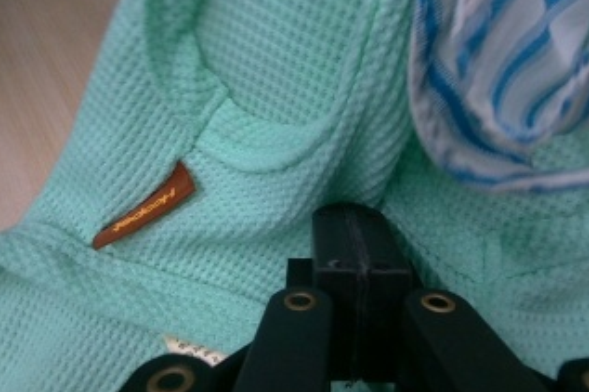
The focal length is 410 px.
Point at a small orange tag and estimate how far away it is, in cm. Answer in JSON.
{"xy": [142, 207], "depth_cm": 12.7}
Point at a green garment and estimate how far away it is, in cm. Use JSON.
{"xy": [283, 95], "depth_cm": 12.3}
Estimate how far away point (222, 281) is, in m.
0.101
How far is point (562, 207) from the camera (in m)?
0.111
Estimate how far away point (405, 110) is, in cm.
10.3
